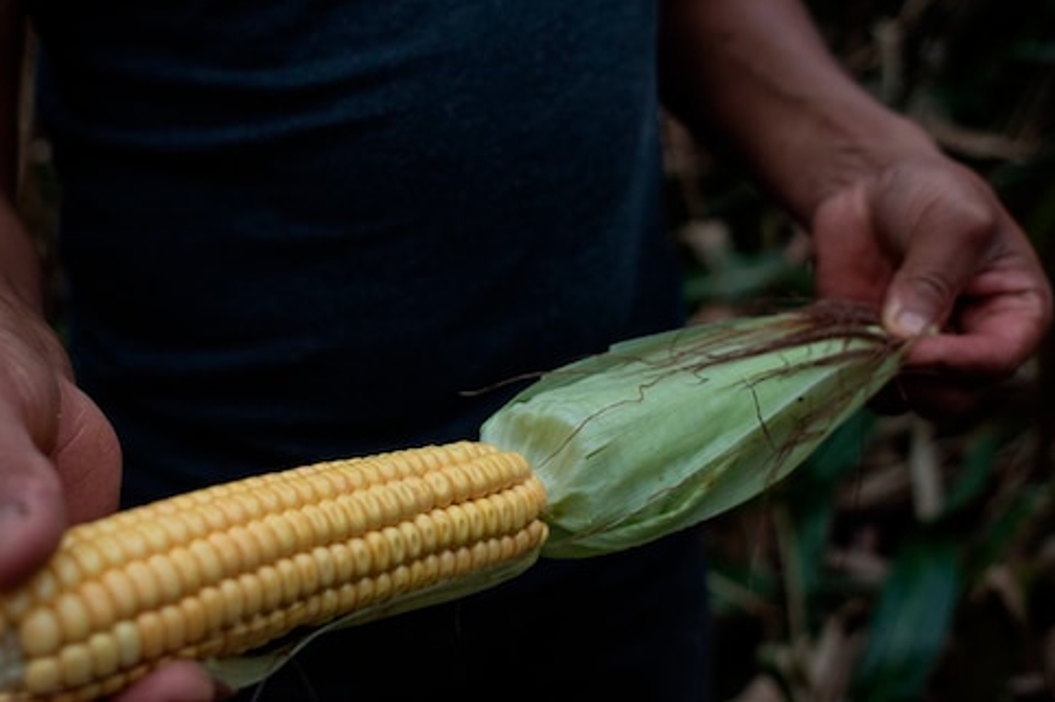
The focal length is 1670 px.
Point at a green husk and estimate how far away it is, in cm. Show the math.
Pixel: (688, 423)
Edge pixels: (539, 475), (902, 344)
Span in the image = √((902 − 539)² + (475 − 344)²) = 386 px
Real span ≈ 12.1 cm
Distance = focal length × real span ÷ span in the image = 1670 × 12.1 ÷ 386 = 52.3 cm
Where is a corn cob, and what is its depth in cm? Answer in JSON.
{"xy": [180, 593], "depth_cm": 37.0}
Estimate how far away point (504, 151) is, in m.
0.53
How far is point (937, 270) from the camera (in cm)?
58.0
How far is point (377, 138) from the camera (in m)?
0.52
